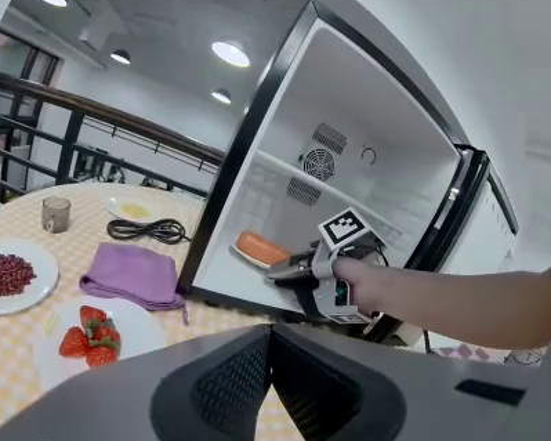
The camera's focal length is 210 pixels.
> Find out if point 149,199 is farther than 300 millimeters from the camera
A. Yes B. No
A
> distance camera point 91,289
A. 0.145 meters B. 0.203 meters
B
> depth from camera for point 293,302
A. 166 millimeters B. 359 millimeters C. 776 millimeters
B
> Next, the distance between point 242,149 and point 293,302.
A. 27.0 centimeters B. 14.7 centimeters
A
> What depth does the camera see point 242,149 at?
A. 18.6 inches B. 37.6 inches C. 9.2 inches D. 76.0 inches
C
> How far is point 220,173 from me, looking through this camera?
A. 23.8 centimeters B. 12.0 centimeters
A
